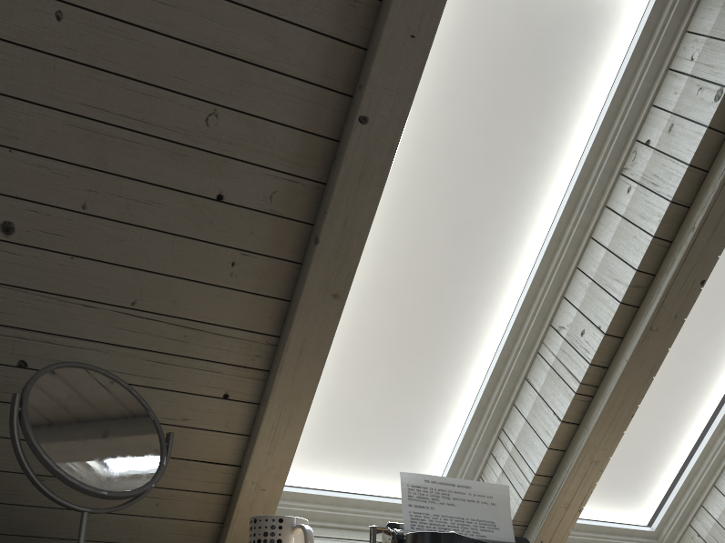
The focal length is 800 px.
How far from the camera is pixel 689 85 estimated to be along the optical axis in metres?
1.36

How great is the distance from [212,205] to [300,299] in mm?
178

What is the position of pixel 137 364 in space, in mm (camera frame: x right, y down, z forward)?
(-336, 139, 1202)

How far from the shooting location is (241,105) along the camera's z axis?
110 cm

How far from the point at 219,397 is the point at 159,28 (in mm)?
529

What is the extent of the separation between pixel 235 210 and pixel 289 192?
79 mm

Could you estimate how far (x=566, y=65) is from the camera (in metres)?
1.47

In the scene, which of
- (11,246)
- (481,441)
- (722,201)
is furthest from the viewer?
(481,441)

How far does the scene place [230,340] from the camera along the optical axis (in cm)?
122

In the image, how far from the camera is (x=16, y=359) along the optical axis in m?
1.16

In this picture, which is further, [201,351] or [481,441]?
[481,441]

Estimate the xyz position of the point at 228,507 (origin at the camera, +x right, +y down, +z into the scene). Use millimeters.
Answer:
(-232, 402, 1339)

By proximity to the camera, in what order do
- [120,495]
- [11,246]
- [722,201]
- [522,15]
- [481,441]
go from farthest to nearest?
[481,441]
[522,15]
[722,201]
[11,246]
[120,495]

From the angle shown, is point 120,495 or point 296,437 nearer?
point 120,495

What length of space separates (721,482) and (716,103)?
99cm

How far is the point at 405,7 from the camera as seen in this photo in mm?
1069

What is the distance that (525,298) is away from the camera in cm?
156

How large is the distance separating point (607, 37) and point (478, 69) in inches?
9.5

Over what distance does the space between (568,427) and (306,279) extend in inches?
24.0

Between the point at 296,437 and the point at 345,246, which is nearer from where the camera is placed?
the point at 345,246

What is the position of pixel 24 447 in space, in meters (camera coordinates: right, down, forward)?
(-0.51, 0.27, 1.21)

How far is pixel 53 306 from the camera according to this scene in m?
1.14

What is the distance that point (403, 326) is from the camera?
5.21ft
